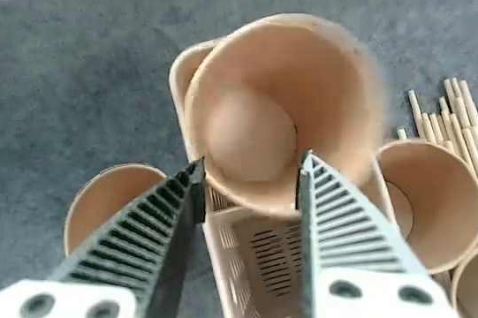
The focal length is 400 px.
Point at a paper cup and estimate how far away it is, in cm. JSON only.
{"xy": [436, 194], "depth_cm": 27.3}
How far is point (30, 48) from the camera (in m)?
0.364
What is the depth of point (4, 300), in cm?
7.2
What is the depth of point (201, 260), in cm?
29.8
